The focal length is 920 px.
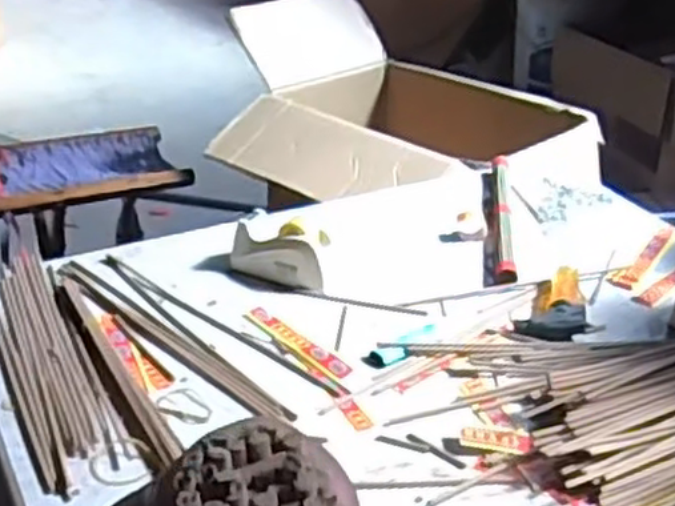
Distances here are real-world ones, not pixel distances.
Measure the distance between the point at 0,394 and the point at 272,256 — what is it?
0.296m

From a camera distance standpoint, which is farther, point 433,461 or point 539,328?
point 539,328

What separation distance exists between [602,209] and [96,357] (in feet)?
2.041

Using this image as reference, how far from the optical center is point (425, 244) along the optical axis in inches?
40.64

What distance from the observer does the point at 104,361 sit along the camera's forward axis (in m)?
0.831

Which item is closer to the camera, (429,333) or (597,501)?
(597,501)

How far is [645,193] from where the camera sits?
2082 mm

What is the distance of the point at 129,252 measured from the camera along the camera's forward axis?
3.322 feet

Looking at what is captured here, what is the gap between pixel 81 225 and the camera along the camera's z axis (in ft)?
6.305

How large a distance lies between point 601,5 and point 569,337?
1.795 meters

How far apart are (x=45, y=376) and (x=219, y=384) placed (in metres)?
0.152

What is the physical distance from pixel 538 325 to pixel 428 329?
106 mm

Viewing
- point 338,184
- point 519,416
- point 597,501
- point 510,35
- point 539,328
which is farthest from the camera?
point 510,35

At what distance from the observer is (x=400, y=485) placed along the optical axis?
696 millimetres

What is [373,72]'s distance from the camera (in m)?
1.601

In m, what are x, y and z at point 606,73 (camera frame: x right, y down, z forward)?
(0.637, -0.423, 2.183)

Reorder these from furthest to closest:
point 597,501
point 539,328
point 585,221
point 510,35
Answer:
point 510,35 > point 585,221 > point 539,328 > point 597,501

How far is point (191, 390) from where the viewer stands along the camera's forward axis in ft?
2.617

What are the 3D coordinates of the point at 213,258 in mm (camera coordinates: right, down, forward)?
(-134, 7, 1002)

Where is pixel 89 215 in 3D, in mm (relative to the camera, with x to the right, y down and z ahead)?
(-505, -77, 1906)

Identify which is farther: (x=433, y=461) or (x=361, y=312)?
(x=361, y=312)

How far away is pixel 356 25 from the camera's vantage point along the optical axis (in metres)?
1.630

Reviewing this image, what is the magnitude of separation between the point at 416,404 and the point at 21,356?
35.8cm
